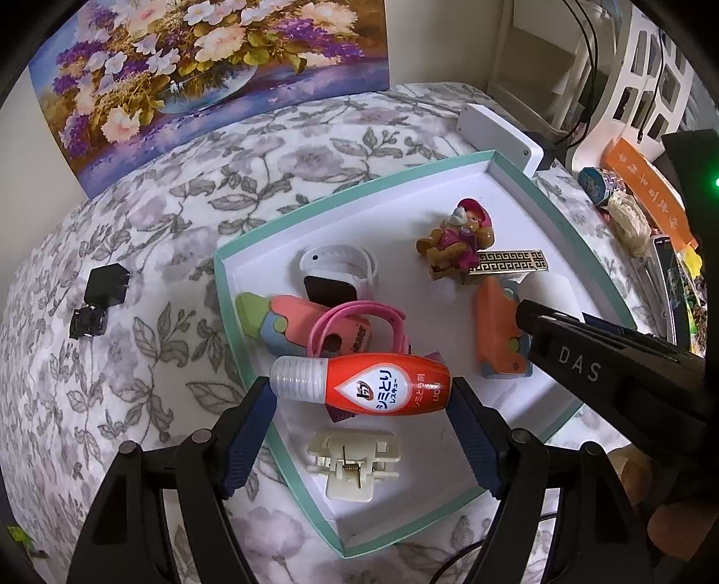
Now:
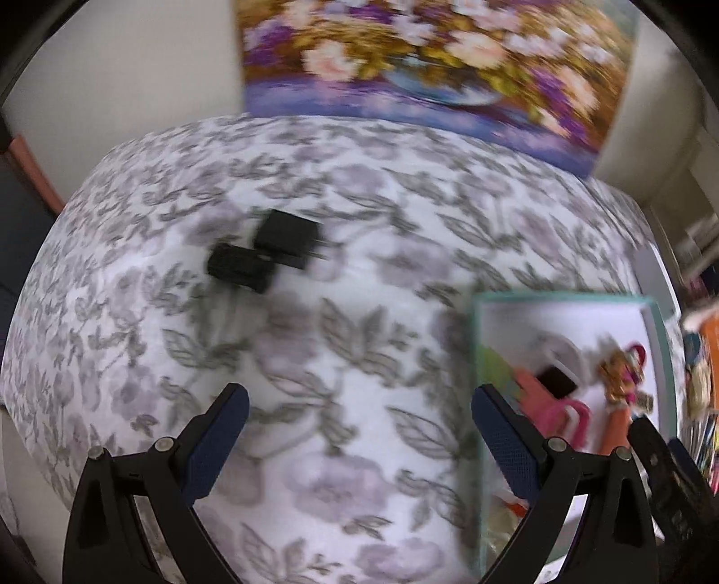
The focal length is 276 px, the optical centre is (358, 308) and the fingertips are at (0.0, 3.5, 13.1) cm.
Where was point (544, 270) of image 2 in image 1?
[320, 191]
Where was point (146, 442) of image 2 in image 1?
[82, 485]
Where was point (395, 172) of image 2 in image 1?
[172, 189]
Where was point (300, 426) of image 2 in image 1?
[142, 424]
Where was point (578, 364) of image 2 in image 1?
[363, 259]
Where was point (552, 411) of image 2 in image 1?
[319, 324]
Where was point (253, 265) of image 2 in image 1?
[88, 317]
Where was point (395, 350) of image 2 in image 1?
[181, 333]
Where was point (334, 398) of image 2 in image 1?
[152, 392]
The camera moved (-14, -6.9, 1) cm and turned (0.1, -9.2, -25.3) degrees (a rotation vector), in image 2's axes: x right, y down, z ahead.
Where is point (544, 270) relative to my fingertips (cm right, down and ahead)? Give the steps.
In image 1: (320, 191)
Lens distortion: too large to triangulate
Depth by eye ≈ 23.6 cm
Right of the camera ≈ 19.3 cm
Down from the camera ≈ -3.9 cm
From the fingertips = (right, down, depth) − fingertips = (19.3, -3.9, 23.6) − (0.0, 3.5, 13.1) = (19.3, -7.4, 10.5) cm
Between the fingers? no
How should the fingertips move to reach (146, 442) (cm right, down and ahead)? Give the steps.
In image 1: (82, 485)
Lens distortion: too large to triangulate
Depth by eye ≈ 17.1 cm
Right of the camera ≈ -19.0 cm
Down from the camera ≈ 12.0 cm
From the fingertips = (right, down, depth) − fingertips = (-19.0, 12.0, 17.1) − (0.0, 3.5, 13.1) = (-19.0, 8.5, 4.0) cm
Between the fingers? no
